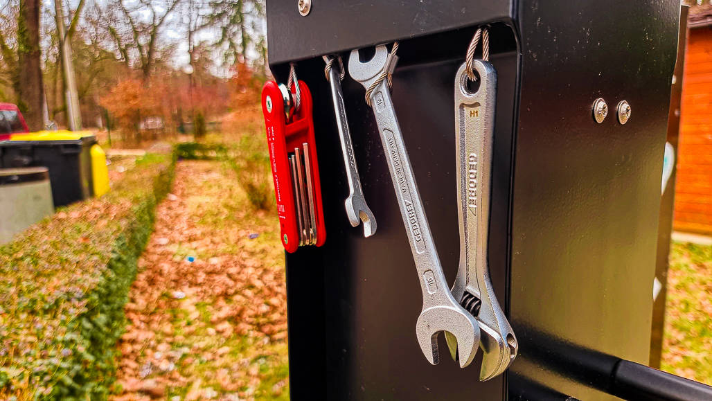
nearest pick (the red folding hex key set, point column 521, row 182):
Point column 521, row 182.
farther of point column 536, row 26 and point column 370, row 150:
Point column 370, row 150.
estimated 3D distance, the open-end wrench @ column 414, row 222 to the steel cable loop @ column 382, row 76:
8.2 cm.
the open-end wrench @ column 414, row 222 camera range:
31.8 cm.
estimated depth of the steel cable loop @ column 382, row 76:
32.8 cm.
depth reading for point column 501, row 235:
30.2 cm.
